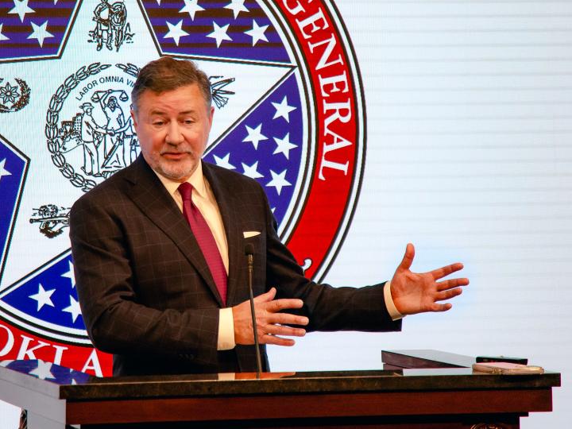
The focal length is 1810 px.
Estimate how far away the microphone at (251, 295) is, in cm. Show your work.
Opposite edges: (248, 242), (259, 377)
Real size across the view ≈ 31.1 cm
Size in pixels = √((259 - 248)² + (377 - 242)²) = 135 px
Depth = focal length · real size / size in pixels = 1810 · 31.1 / 135 = 417.0 cm
